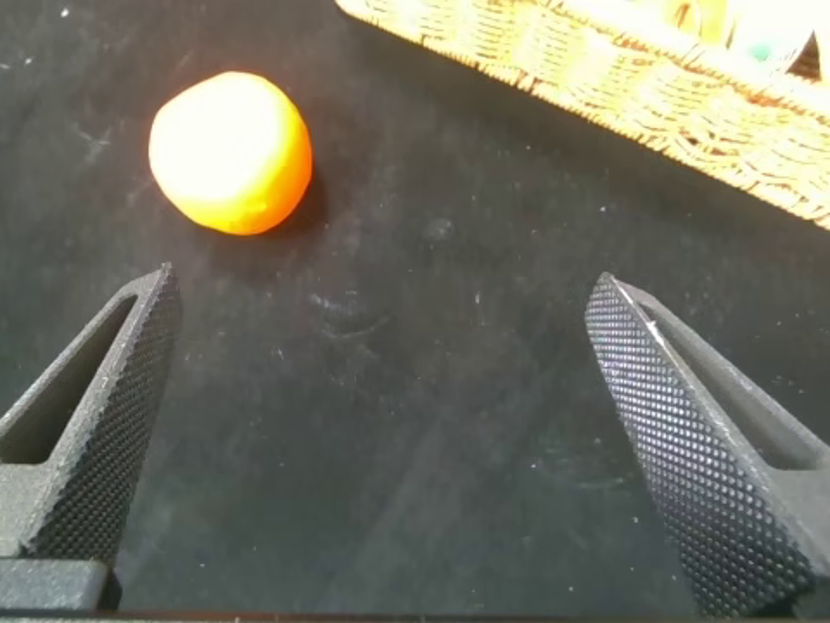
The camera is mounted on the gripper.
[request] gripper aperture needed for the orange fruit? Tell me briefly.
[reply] A gripper closing on the orange fruit needs an opening of about 7.1 centimeters.
